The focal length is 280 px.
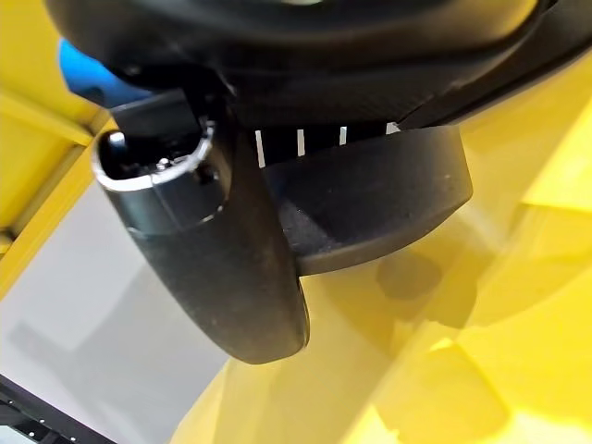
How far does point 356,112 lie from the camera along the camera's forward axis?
0.062 meters

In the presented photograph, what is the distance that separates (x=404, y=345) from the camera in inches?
6.63

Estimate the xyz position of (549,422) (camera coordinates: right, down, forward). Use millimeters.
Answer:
(99, 75, 106)

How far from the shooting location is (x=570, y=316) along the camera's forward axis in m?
0.120

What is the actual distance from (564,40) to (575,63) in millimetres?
12

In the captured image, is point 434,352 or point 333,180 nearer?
point 333,180

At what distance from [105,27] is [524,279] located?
18.4 cm

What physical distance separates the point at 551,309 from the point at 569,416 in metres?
0.044

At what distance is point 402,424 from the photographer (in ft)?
0.481

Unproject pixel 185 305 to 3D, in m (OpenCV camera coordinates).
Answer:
(-0.026, 0.018, 0.067)

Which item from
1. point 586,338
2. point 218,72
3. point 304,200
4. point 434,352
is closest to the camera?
point 218,72

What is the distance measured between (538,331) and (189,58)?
0.547 feet

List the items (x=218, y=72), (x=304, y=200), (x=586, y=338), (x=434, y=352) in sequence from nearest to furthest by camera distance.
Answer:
(x=218, y=72) < (x=304, y=200) < (x=586, y=338) < (x=434, y=352)

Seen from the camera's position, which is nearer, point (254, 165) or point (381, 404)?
point (254, 165)

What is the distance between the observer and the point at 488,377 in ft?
0.427

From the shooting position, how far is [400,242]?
0.248ft

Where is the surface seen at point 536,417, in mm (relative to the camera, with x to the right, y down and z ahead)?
(97, 76, 110)

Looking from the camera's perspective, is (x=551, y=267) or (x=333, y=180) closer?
(x=333, y=180)

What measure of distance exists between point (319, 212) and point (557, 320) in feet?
0.420

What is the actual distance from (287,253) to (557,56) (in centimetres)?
17.2

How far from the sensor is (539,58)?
0.141m

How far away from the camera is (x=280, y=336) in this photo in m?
0.080

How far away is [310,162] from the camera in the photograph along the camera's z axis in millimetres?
76
